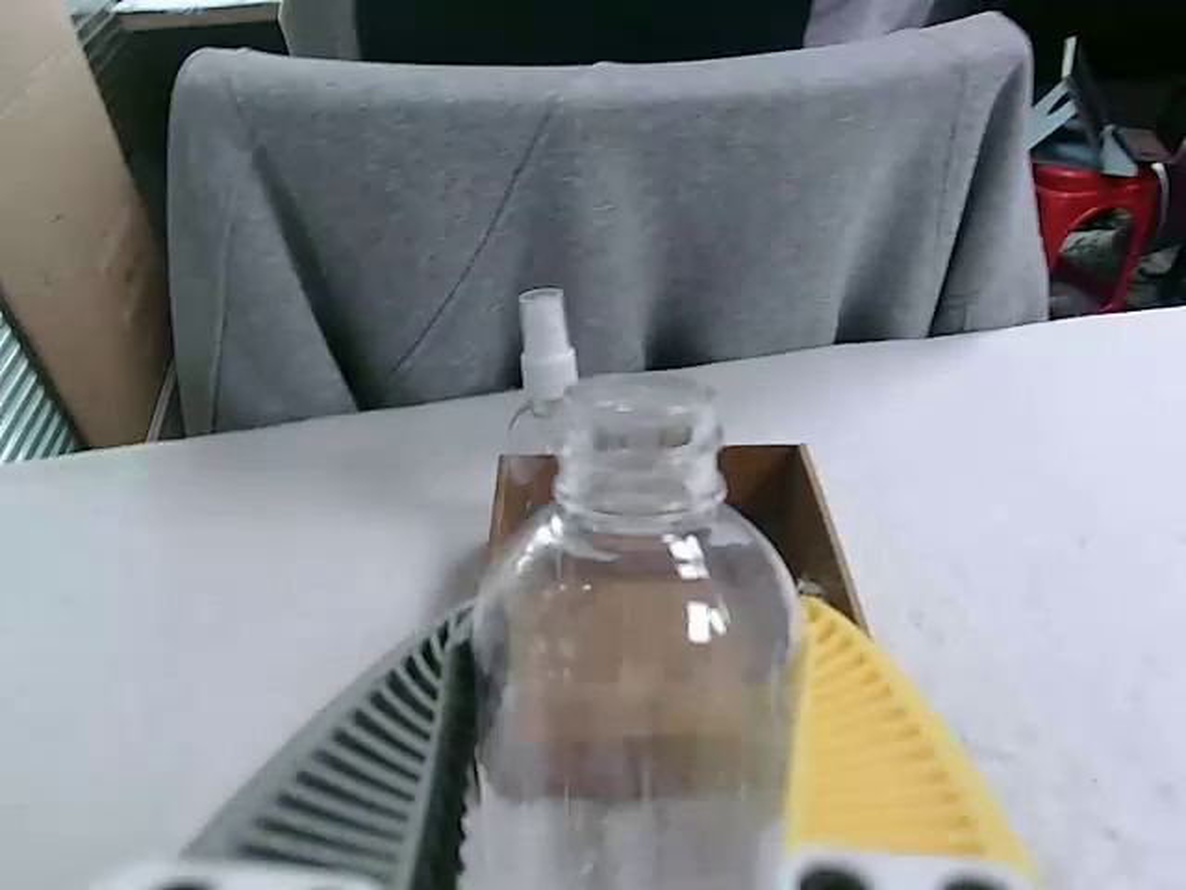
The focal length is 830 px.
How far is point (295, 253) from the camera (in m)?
0.459
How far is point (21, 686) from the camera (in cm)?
37.0
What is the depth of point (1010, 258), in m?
0.531
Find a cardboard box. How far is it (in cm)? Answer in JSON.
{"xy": [84, 295], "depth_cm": 97.4}
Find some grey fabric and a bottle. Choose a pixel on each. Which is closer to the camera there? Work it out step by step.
Grey fabric: at (781, 203), depth ~ 46.5 cm
Bottle: at (636, 620), depth ~ 9.9 cm
Comparison: 9.9 < 46.5
Answer: bottle
